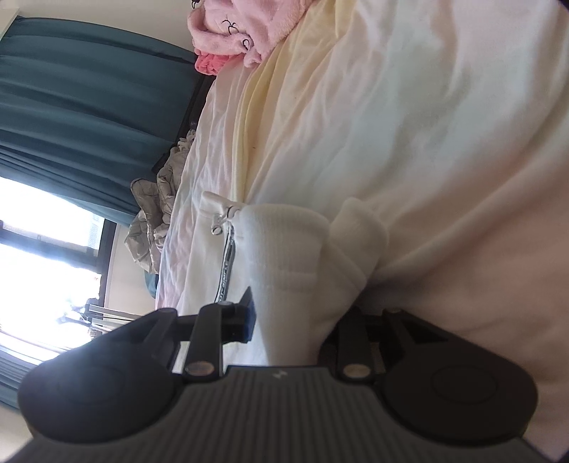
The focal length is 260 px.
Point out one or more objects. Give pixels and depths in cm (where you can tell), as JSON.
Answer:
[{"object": "trousers", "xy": [302, 249]}, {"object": "pale bedsheet", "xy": [408, 124], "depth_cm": 11.3}]

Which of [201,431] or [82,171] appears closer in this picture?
[201,431]

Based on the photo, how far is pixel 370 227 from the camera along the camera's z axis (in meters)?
0.094

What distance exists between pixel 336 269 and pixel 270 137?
208mm

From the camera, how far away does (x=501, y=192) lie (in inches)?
2.58

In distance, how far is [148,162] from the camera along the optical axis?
4.748 ft

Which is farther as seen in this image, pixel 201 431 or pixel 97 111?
pixel 97 111

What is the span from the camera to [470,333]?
69mm

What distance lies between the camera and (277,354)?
0.078 m

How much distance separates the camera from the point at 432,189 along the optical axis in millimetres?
95

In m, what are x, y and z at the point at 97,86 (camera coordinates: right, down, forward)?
(-1.146, -0.905, 1.210)

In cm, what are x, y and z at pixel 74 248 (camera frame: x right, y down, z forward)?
(-139.4, 12.5, 142.2)

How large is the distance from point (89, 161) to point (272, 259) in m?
1.689

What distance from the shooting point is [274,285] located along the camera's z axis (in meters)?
0.080

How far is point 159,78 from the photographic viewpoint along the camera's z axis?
55.46 inches

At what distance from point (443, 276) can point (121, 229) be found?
1.751m

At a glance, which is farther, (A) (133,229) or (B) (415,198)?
(A) (133,229)

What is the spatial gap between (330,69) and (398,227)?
15.4 cm
